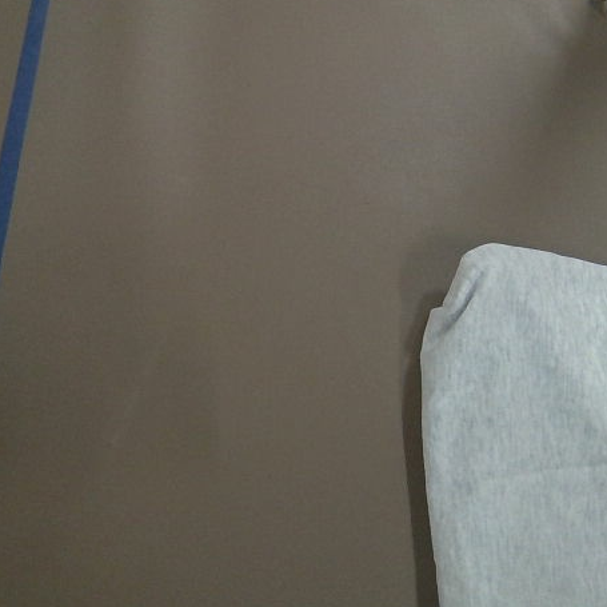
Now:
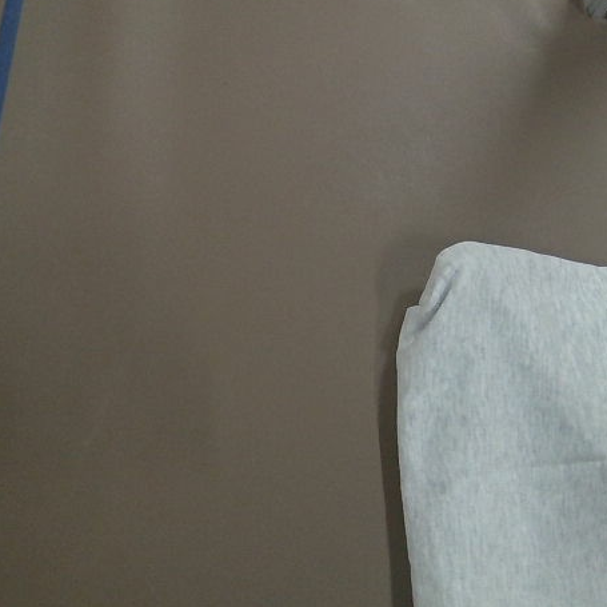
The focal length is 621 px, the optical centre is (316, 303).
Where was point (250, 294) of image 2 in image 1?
[275, 294]
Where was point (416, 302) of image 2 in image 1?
[440, 303]
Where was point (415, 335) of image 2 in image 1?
[440, 336]
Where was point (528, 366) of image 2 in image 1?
[553, 368]
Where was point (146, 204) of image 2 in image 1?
[171, 205]
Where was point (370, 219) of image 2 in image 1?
[393, 220]
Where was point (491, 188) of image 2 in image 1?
[514, 190]
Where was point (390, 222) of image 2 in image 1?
[413, 223]
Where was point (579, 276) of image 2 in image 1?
[603, 279]
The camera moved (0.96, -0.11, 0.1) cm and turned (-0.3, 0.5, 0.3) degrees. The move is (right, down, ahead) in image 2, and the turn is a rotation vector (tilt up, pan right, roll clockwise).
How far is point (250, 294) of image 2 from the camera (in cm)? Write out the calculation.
In image 1: (275, 294)
Lens distortion: small
Without the rotation = (275, 294) rotated by (0.3, -0.5, -0.3) degrees = (269, 291)
Shift in x = 269 - 250 = 19 px
Pixels from centre = 269 - 316 = -47 px
Depth = (focal length * move right - pixels from centre * move ahead) / shift = (621 * 0.96 - (-47) * 0.1) / 19 = (596.16 - (-4.7)) / 19 = 600.86 / 19 = 31.6 cm
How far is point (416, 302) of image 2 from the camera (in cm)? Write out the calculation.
In image 1: (440, 303)
Lens distortion: small
Without the rotation = (440, 303) rotated by (0.3, -0.5, -0.3) degrees = (434, 299)
Shift in x = 434 - 416 = 18 px
Pixels from centre = 434 - 316 = 118 px
Depth = (focal length * move right - pixels from centre * move ahead) / shift = (621 * 0.96 - 118 * 0.1) / 18 = (596.16 - 11.8) / 18 = 584.36 / 18 = 32.5 cm
